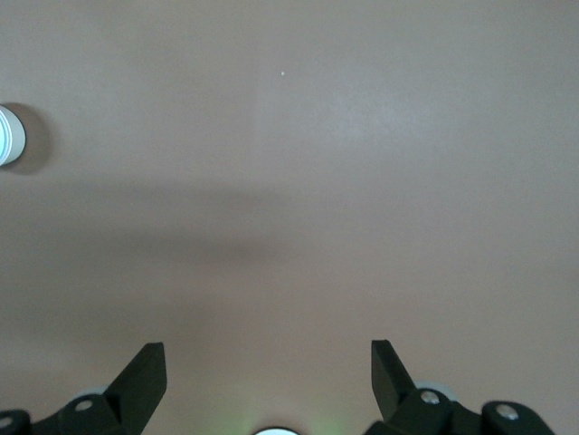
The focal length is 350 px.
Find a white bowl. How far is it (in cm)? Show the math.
Pixel: (13, 136)
Edge pixels: (12, 113), (12, 160)
Size in pixels = 160 − 113 = 47 px
Actual size ≈ 7.7 cm
Depth = focal length × actual size ÷ size in pixels = 350 × 7.7 ÷ 47 = 57.3 cm
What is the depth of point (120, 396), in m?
0.114
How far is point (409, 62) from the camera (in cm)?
56.0
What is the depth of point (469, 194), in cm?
60.1
